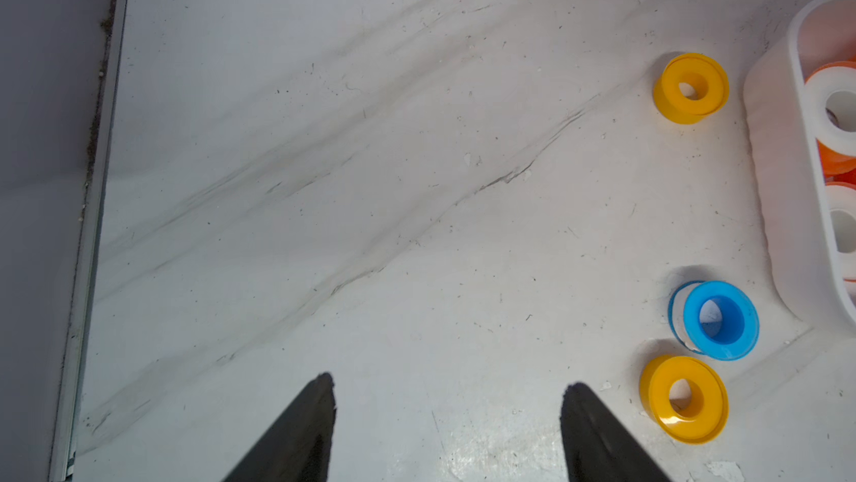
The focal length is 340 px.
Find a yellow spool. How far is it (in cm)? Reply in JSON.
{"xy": [694, 70], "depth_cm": 30.3}
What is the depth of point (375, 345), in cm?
28.7
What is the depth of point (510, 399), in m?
0.273
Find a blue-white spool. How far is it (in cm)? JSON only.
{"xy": [700, 302], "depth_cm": 25.9}
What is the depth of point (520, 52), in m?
0.332
